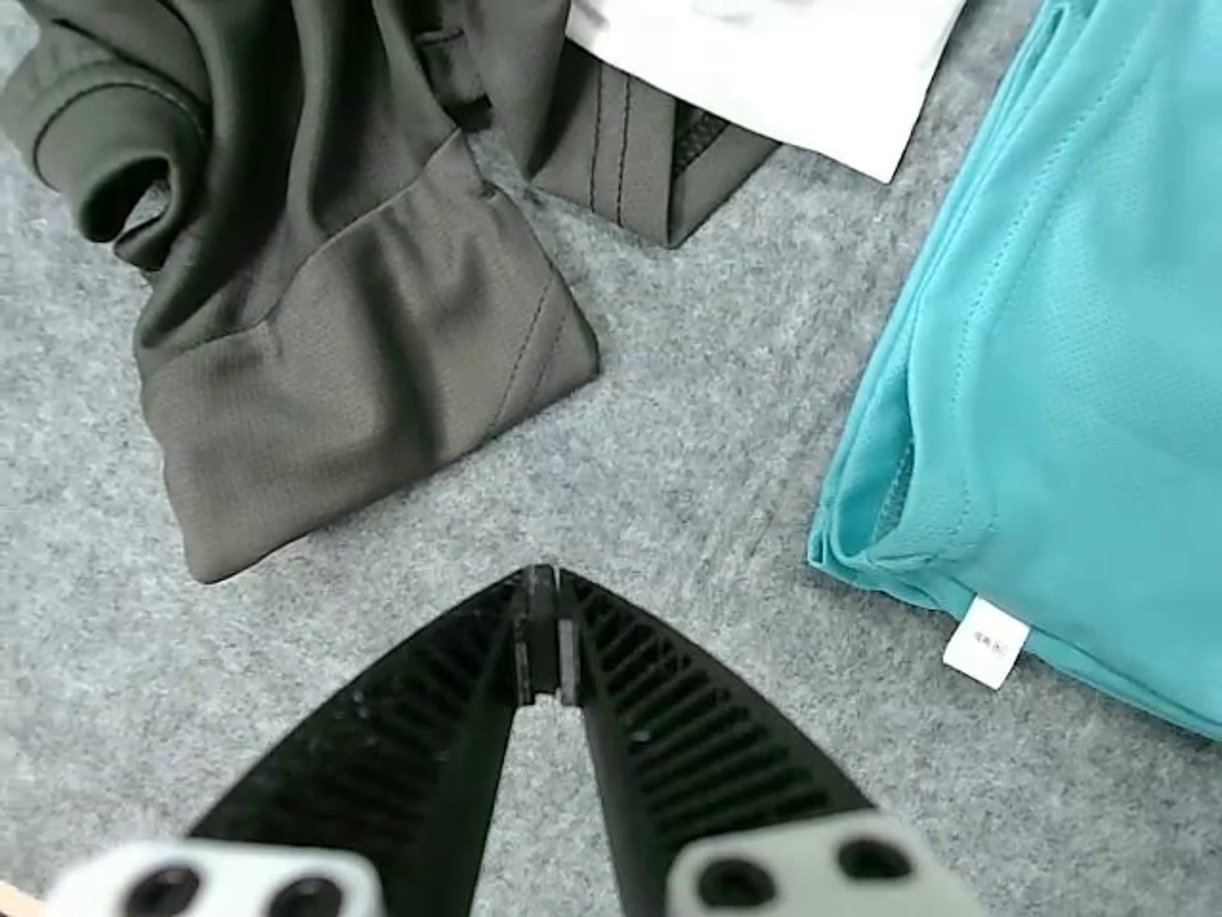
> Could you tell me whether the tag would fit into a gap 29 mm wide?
yes
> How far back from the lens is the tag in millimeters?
Maybe 186 mm.
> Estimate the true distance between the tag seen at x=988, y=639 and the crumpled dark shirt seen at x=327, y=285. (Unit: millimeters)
I'd say 157 mm.
